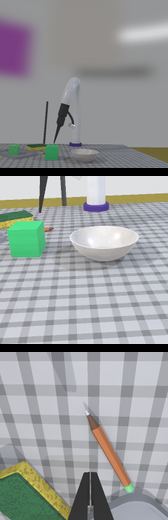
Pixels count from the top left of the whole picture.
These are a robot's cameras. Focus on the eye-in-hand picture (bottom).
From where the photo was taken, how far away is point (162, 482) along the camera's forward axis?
184 mm

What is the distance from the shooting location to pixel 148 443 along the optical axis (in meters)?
0.158

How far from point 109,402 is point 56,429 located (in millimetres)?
61

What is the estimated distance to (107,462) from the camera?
178mm

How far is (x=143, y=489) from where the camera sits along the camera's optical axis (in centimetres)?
19.4

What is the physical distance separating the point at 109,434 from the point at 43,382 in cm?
7.9

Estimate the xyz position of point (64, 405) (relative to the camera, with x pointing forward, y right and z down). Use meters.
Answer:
(0.147, -0.018, -0.029)

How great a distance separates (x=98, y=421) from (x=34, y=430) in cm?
6.8

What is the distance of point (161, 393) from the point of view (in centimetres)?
13.0

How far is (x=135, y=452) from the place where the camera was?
0.166 meters

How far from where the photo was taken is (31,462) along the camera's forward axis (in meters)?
0.191

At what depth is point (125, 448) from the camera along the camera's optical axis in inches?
6.46

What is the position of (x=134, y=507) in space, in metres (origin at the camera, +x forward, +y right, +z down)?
(0.209, 0.070, 0.098)

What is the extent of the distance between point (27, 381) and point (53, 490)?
14.3cm

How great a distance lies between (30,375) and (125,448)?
0.381 feet

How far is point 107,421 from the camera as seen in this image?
15.0 centimetres

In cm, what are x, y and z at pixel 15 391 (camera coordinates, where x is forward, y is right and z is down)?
(14.6, -6.3, -4.1)

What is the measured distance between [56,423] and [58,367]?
5.3 cm
